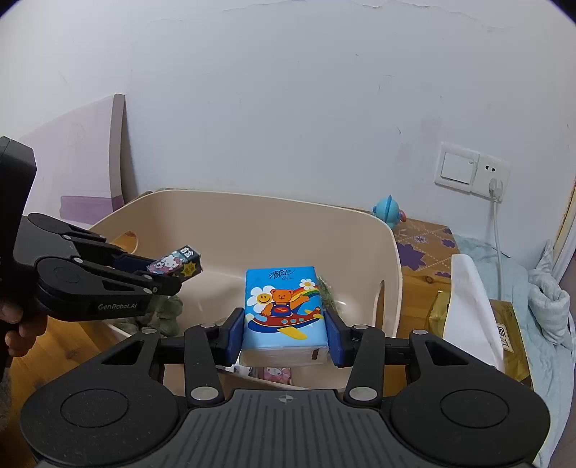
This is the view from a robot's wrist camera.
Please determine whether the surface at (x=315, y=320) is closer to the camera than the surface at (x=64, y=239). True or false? true
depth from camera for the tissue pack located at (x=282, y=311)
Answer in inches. 5 inches
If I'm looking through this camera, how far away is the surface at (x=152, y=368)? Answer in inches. 3 inches
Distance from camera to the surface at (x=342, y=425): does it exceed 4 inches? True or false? false
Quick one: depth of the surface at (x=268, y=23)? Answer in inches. 16 inches
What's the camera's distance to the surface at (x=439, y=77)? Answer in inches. 14 inches
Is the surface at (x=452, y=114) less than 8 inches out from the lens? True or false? false
